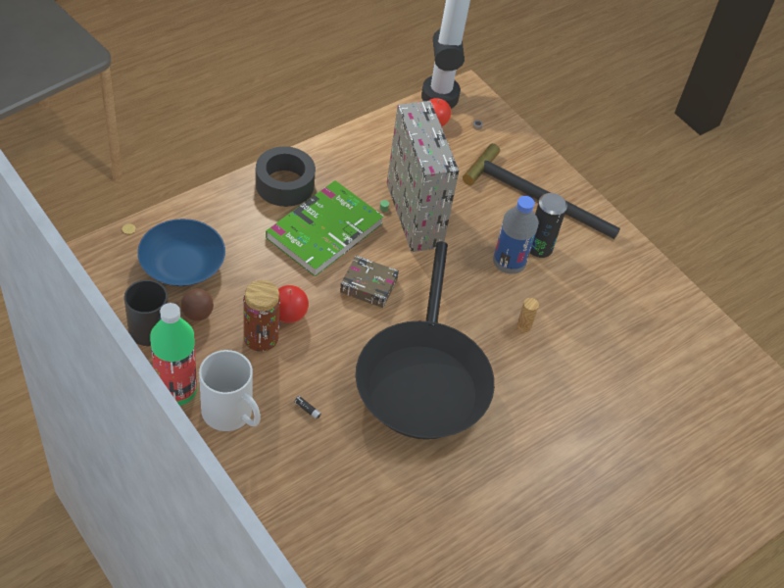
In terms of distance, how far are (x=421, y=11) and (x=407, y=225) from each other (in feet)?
6.445

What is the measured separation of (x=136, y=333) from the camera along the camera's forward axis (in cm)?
201.2

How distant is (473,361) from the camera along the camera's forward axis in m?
2.056

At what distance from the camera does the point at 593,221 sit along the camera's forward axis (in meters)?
2.291

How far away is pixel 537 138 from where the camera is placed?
245.0 centimetres

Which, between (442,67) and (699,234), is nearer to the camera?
(442,67)

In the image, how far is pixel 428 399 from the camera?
2.022 meters

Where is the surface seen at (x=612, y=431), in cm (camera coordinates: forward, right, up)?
(202.3, 38.2, -23.8)

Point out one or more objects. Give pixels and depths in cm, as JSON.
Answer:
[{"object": "cylinder", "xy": [527, 315], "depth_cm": 209.6}, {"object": "bottle", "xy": [174, 354], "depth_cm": 185.0}]

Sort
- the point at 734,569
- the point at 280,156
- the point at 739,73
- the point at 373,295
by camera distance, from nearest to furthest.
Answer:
1. the point at 734,569
2. the point at 373,295
3. the point at 280,156
4. the point at 739,73

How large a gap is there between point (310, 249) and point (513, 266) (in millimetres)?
381

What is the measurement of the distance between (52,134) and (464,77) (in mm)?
1493

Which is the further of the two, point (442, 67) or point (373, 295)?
point (442, 67)

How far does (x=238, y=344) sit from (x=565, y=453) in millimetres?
597

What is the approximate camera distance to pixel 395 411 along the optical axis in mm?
2000

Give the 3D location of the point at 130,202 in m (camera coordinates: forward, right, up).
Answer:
(3.346, -0.747, 0.262)

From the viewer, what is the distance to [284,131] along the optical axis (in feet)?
11.747

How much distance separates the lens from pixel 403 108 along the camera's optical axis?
2.155 meters
